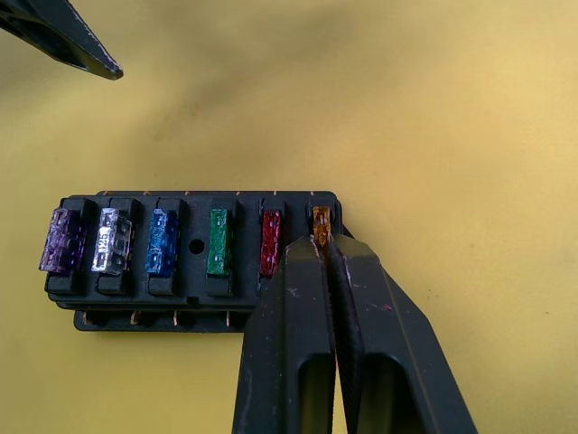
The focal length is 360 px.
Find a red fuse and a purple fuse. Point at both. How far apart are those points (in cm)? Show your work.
Red fuse: at (269, 242), depth ≈ 12.1 cm
Purple fuse: at (63, 240), depth ≈ 11.8 cm
Gap across the image ≈ 6.9 cm
Depth gap = 12.1 − 11.8 = 0.3 cm
Total distance = √(gap across the image² + depth gap²) = √(6.9² + 0.3²) = 6.9 cm
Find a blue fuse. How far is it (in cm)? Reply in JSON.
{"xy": [163, 240], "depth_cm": 11.8}
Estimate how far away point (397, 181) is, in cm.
14.6
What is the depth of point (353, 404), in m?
0.063
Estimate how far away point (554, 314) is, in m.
0.128
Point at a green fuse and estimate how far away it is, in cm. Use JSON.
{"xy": [219, 240], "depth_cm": 11.8}
